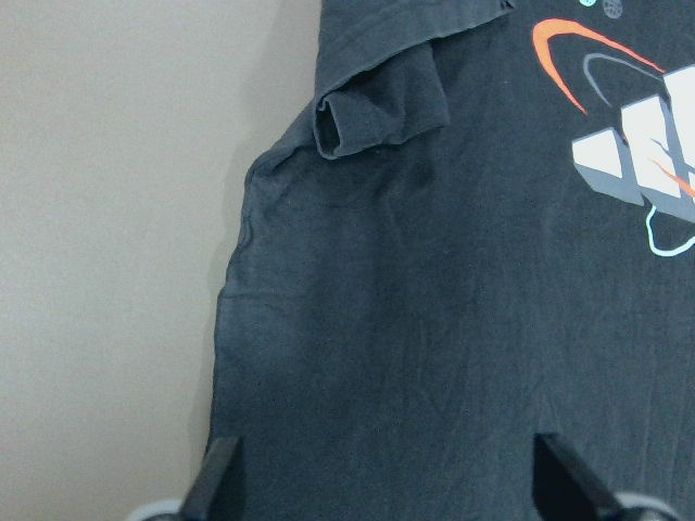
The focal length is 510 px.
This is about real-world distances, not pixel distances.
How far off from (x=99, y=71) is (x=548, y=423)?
329mm

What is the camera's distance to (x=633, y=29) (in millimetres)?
381

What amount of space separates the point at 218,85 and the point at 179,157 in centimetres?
4.8

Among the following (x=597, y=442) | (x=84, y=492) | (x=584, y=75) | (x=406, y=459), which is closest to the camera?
(x=84, y=492)

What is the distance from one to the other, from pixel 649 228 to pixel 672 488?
0.178m

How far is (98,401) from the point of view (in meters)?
0.243

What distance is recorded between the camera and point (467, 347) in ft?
0.990

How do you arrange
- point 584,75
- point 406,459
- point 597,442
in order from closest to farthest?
point 406,459 < point 597,442 < point 584,75

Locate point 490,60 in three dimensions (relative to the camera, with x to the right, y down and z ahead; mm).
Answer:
(95, -135, 336)

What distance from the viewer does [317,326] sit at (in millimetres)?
281

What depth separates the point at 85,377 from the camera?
0.243m

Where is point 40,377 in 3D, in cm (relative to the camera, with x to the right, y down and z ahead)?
(-14.4, 5.4, 23.7)

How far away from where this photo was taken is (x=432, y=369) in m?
0.295

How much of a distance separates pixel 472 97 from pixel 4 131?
0.267 m

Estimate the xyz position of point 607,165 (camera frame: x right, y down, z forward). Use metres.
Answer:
(0.183, -0.069, 0.357)

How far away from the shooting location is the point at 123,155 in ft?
0.860

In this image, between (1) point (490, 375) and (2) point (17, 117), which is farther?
(1) point (490, 375)

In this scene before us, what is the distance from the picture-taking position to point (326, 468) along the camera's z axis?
271mm

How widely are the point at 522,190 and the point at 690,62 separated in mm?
204

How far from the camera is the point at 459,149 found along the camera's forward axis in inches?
12.67

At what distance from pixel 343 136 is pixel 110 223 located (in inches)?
5.11

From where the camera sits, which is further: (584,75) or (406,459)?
(584,75)

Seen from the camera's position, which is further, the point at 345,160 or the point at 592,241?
the point at 592,241
